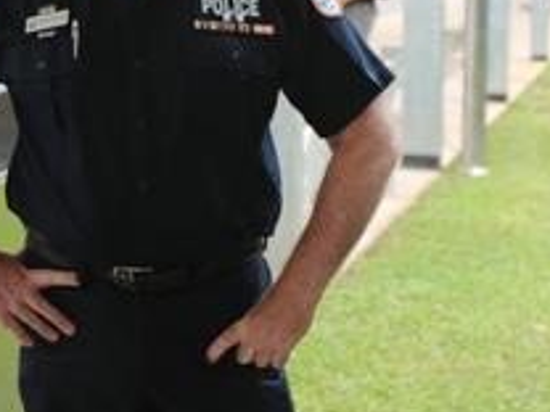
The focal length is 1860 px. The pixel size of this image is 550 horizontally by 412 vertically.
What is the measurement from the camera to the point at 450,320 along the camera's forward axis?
8.29m

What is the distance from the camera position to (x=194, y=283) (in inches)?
127

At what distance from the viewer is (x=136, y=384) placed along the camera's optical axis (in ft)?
10.6

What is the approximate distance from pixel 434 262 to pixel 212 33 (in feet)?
21.4

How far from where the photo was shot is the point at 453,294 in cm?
887

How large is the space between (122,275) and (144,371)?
0.55 ft

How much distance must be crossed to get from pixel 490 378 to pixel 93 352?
422 cm

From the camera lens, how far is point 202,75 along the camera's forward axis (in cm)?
320

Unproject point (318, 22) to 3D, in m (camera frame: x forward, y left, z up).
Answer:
(3.29, -0.08, 0.32)

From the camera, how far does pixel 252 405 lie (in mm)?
3268

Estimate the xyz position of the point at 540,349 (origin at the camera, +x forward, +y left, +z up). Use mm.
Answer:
(7809, -1097, -594)

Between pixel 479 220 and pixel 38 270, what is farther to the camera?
pixel 479 220

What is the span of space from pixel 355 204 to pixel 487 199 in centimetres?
872

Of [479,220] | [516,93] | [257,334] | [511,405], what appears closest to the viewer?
[257,334]

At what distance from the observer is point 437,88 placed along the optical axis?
13.0 meters

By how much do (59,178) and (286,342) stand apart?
488 millimetres

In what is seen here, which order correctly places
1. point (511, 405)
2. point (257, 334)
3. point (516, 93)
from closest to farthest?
point (257, 334), point (511, 405), point (516, 93)

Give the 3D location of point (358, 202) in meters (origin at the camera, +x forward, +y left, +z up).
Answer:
(3.30, -0.15, 0.01)

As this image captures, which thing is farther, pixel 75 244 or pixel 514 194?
pixel 514 194

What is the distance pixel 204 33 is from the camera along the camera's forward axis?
126 inches

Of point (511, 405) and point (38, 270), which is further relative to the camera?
point (511, 405)

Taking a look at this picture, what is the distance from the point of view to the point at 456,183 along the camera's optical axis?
41.5ft

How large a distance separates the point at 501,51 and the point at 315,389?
12.2 meters
